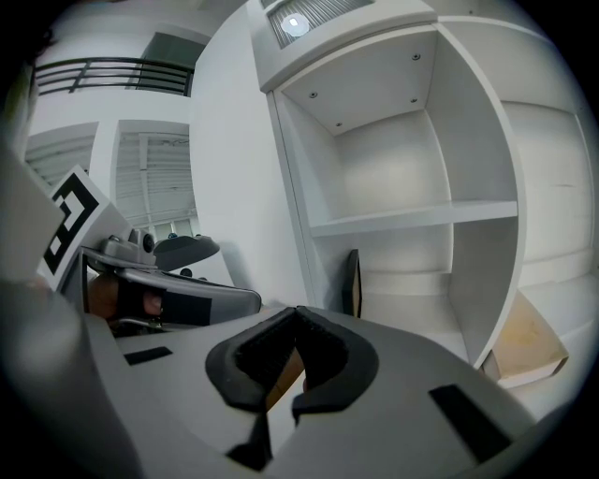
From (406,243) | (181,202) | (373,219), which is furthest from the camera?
(181,202)

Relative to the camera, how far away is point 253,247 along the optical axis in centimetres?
72.0

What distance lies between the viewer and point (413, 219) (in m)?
0.12

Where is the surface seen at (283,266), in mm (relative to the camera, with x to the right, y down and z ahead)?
(-70, 129, 614)

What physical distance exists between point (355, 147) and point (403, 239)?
283 millimetres

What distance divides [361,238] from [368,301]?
0.609 feet

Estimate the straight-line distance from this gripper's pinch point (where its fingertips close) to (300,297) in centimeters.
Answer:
53.1

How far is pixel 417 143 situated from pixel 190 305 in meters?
0.48

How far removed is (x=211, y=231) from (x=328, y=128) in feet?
3.56

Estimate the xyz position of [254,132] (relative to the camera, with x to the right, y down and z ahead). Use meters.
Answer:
(-0.203, -0.474, 0.540)

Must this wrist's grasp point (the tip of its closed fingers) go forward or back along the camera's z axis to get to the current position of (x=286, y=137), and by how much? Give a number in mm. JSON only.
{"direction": "forward", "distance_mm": 78}

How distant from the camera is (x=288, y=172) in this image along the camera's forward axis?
19.7 cm

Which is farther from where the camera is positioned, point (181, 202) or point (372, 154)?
point (181, 202)

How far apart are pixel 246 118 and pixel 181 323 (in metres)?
0.82

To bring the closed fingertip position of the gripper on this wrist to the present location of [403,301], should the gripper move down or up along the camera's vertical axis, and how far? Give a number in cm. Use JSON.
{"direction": "down", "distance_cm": 12.1}

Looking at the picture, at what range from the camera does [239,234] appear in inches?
30.58

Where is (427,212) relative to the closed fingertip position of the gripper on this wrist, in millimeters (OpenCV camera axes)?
(136, -77, 6)

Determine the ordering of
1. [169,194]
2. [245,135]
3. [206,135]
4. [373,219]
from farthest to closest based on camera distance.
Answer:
1. [169,194]
2. [206,135]
3. [245,135]
4. [373,219]

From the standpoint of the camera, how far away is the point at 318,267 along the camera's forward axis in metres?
0.21

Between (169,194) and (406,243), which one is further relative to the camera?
(169,194)

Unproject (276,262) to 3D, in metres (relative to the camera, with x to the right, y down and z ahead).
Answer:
(-0.103, 0.117, 0.634)

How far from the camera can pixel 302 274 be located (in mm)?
223

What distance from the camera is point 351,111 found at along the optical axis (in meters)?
0.24

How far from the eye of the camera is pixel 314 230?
0.19 m

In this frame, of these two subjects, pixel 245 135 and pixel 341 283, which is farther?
pixel 245 135

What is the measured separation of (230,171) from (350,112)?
685mm

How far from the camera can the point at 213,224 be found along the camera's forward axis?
0.98 metres
